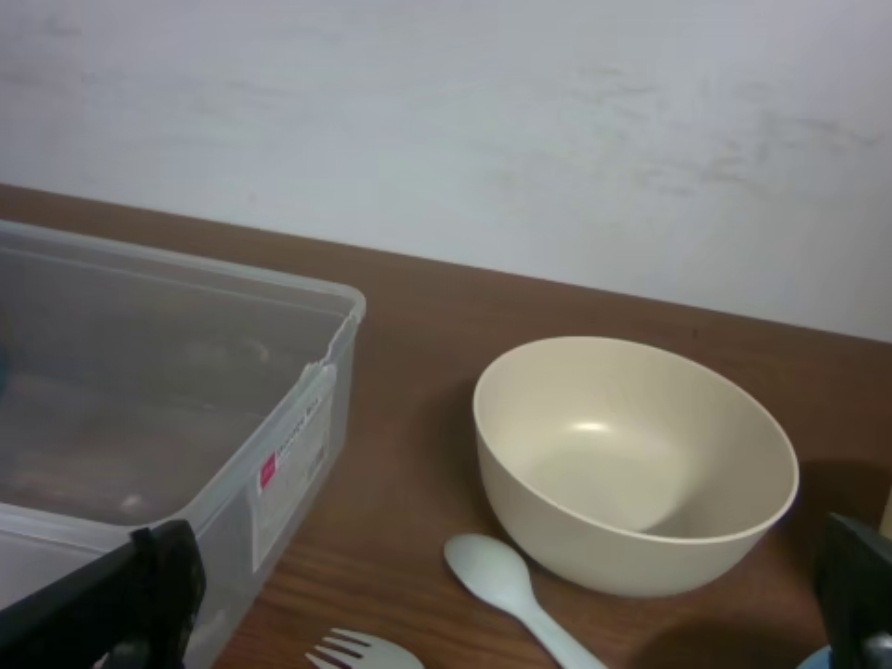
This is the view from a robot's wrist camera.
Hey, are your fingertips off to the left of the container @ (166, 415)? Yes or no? No.
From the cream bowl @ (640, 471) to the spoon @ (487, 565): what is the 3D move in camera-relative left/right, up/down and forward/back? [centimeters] left: 9.5, then down: 2.7, then back: 8.4
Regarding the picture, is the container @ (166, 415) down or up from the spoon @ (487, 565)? up
